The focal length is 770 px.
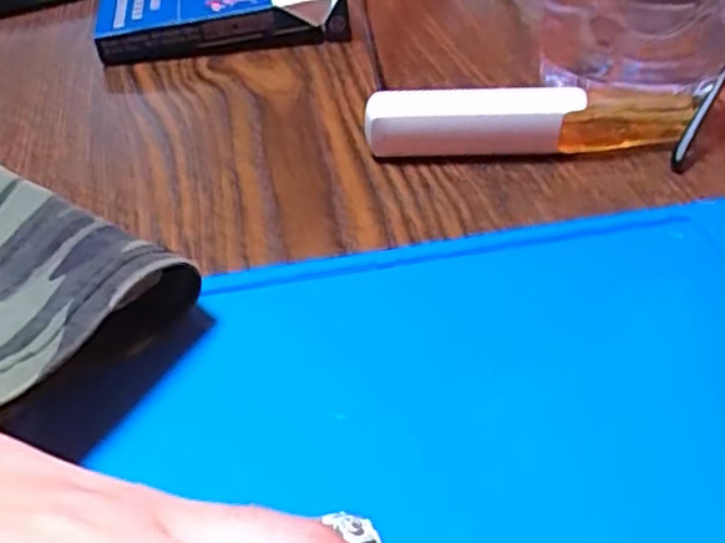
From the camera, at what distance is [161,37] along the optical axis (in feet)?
1.04

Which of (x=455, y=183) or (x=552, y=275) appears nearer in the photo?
(x=552, y=275)

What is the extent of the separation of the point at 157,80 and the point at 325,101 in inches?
2.88

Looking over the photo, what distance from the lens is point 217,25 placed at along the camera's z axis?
321 millimetres

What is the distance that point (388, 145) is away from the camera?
25.2cm

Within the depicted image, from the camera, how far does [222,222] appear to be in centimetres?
23.6

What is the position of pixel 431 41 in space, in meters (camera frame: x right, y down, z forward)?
(0.029, -0.098, 0.329)

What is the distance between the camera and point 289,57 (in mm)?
325

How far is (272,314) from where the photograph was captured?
208 millimetres

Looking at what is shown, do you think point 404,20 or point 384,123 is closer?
point 384,123

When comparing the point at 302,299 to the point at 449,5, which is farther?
the point at 449,5

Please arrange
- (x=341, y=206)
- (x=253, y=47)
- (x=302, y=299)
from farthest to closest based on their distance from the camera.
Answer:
(x=253, y=47), (x=341, y=206), (x=302, y=299)

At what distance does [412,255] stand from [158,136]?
116 mm

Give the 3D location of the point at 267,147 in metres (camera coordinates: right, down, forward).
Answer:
(-0.033, -0.042, 0.265)

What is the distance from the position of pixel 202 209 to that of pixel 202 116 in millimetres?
57

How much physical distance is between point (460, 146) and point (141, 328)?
0.385 ft

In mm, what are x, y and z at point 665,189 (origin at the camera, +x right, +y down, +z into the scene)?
(94, -25, 240)

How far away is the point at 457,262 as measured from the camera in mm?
215

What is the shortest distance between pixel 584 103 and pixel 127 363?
0.16 meters

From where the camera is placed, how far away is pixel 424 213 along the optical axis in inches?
9.20

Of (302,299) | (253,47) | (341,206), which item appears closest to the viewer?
(302,299)

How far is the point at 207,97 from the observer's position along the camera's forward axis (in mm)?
300

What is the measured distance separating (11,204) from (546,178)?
0.17 metres
